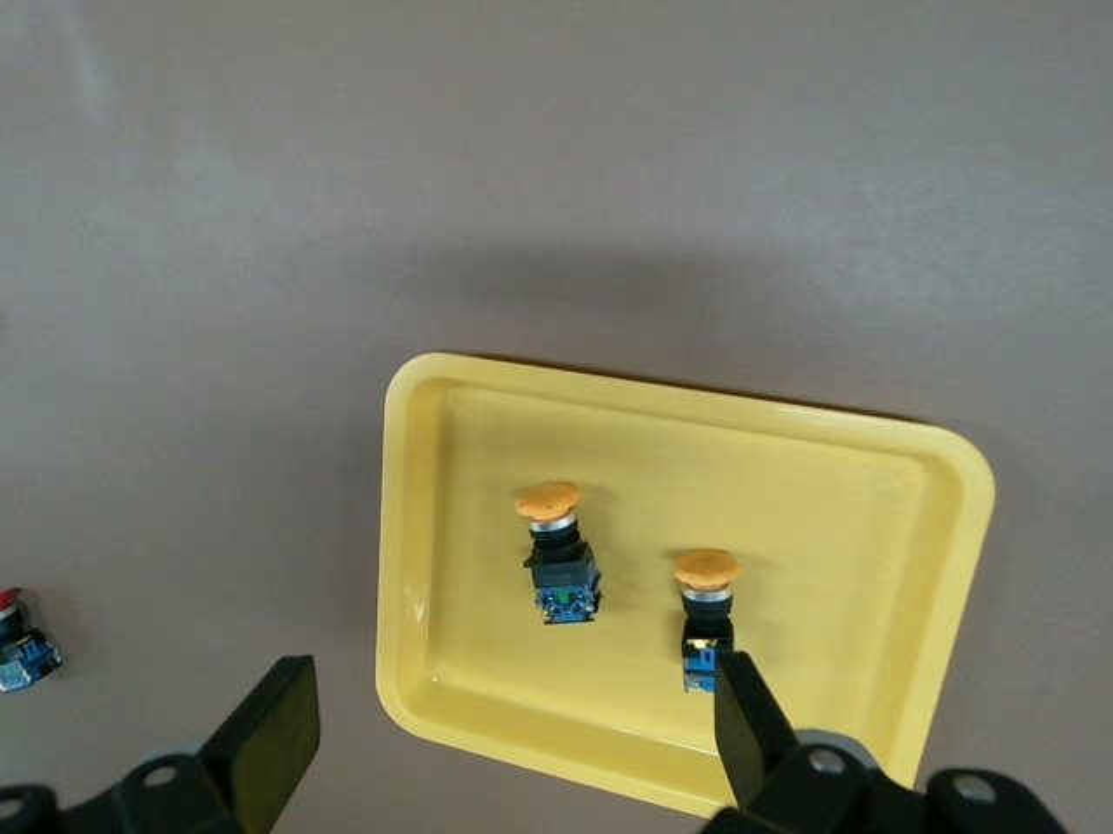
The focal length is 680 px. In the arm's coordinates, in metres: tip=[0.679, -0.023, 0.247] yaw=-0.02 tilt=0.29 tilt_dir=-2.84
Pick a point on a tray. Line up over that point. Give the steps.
Tray: at (853, 516)
Where the gripper would land: (654, 436)
Gap right in the image: about 0.113 m
Gap up in the image: about -0.041 m
Image right, in the arm's axes = (cos(yaw), sin(yaw)) = (cos(-0.02), sin(-0.02)) = (1.000, -0.020)
Image up, in the arm's axes = (-sin(yaw), cos(yaw)) = (0.020, 1.000)
Move = gap right * image right + gap up * image up = 0.113 * (1.000, -0.020) + (-0.041) * (0.020, 1.000) = (0.112, -0.043) m
New position = tip + move = (0.679, -0.023) + (0.112, -0.043) = (0.791, -0.066) m
Distance to move = sqrt(0.112^2 + (-0.043)^2) = 0.120 m
Lined up already (within 0.02 m)? 0.120 >= 0.02, so no
